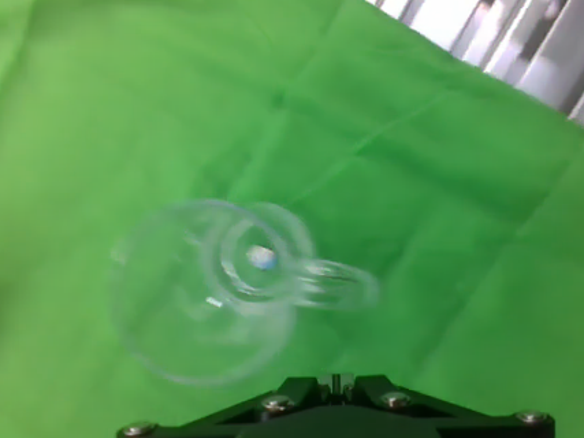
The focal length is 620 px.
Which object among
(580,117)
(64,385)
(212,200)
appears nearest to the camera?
(580,117)

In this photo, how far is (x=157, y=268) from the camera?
1.433 ft

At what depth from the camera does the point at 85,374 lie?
0.453m

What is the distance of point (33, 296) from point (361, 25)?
0.294 meters

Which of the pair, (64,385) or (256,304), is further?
(64,385)

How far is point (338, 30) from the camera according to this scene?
1.304ft

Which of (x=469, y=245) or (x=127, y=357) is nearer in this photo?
(x=469, y=245)

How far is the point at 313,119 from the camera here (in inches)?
16.02

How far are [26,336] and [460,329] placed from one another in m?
0.304

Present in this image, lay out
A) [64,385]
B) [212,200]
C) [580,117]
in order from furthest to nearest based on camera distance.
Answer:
[64,385] → [212,200] → [580,117]

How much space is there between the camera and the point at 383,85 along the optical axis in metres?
0.396

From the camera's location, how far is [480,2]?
385mm

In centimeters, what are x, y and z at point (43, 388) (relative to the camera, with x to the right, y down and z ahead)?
(-17.6, 12.0, 46.0)

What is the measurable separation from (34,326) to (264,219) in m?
0.182

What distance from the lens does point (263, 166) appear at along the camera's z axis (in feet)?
1.368

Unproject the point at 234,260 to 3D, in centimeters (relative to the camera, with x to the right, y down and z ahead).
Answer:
(-3.9, 2.8, 42.6)

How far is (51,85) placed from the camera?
0.437 meters

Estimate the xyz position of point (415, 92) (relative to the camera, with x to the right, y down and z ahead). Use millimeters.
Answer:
(79, -82, 392)

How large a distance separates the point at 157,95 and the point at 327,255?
157mm

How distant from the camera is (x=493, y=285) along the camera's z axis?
0.396m

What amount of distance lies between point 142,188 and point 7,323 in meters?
0.140

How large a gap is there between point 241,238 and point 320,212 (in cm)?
5.7
